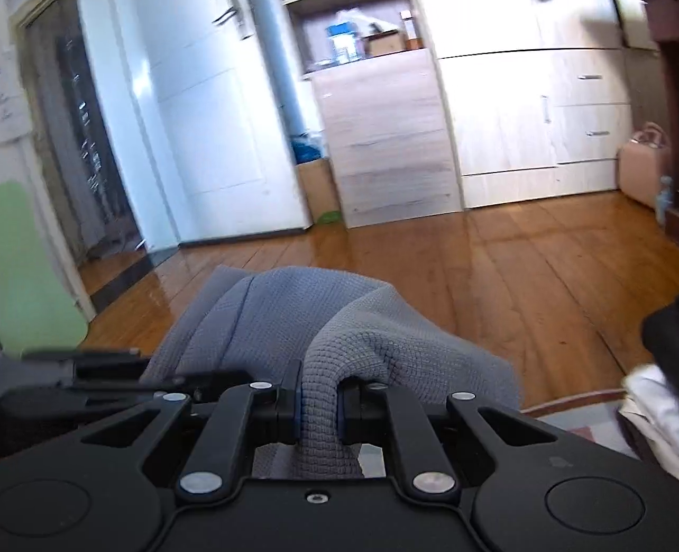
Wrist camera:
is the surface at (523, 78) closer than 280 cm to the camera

Yes

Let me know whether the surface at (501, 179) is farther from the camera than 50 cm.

Yes

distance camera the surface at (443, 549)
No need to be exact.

4 cm

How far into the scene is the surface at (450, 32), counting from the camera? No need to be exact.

109 cm

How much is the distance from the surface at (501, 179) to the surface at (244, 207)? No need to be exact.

102 cm

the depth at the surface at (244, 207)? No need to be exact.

160 cm

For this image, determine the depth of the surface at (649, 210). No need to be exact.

98 cm

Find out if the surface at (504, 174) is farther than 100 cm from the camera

Yes

